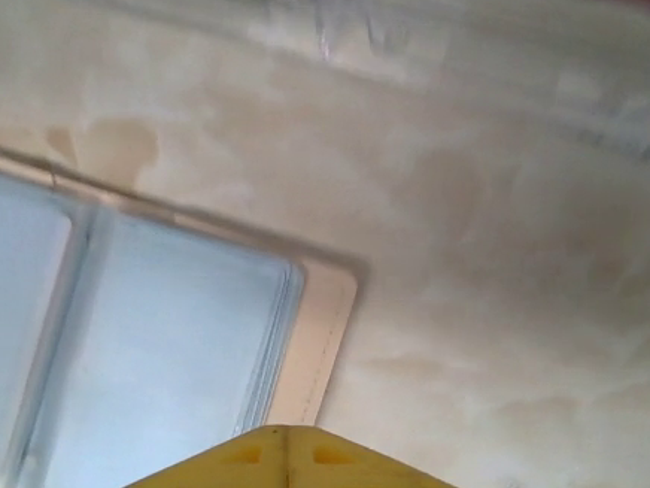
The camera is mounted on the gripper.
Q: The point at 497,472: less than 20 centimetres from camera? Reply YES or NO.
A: YES.
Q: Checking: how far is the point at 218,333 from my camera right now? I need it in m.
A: 0.168
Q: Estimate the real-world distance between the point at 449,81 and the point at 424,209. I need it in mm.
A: 37
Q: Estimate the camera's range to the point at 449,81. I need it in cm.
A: 16.9
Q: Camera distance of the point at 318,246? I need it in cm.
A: 17.3
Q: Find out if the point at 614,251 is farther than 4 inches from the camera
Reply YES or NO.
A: YES.
